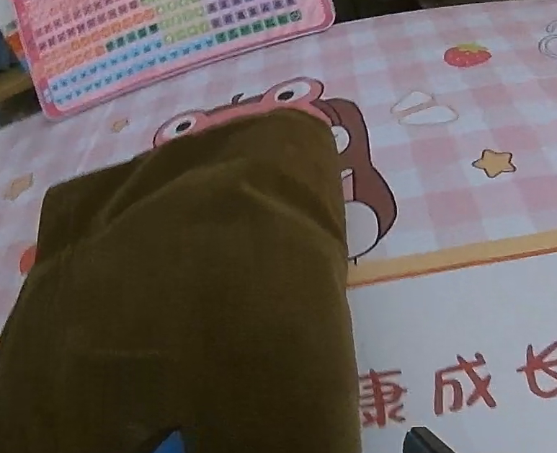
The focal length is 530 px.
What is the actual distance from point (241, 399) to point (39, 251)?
154 mm

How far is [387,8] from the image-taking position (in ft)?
1.669

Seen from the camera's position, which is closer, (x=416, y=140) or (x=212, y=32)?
(x=416, y=140)

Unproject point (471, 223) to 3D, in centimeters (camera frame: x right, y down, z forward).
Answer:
(10.0, -0.3, 26.7)

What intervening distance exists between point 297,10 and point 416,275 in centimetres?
32.2

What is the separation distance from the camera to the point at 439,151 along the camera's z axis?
12.38 inches

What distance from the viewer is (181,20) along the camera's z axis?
49.0 cm

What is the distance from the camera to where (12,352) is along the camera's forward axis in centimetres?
22.1

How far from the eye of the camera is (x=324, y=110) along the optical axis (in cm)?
38.3

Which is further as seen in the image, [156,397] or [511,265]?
[511,265]

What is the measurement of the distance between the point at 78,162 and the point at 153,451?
385 mm

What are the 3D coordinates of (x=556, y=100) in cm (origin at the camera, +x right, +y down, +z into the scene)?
(18.5, -9.1, 32.2)

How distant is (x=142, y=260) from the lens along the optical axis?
0.225 meters

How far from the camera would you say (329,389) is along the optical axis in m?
0.176

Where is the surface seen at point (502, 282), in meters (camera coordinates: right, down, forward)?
(0.105, 0.024, 0.236)

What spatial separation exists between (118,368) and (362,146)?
0.211 metres

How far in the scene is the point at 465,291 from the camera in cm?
23.9

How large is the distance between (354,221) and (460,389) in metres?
0.117

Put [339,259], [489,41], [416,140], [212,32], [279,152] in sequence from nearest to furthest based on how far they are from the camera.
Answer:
[339,259], [279,152], [416,140], [489,41], [212,32]

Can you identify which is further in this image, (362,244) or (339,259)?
(362,244)

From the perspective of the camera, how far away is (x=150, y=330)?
202 mm

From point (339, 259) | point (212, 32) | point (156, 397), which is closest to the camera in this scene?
point (156, 397)

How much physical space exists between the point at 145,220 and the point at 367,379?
121 millimetres
